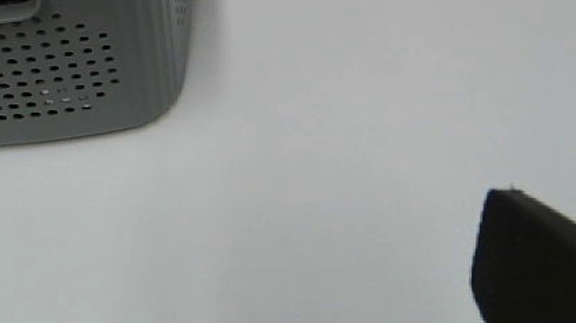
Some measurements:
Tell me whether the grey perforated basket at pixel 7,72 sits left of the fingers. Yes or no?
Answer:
Yes
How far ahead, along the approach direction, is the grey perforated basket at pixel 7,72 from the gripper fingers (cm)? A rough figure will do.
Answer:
It's 25 cm.
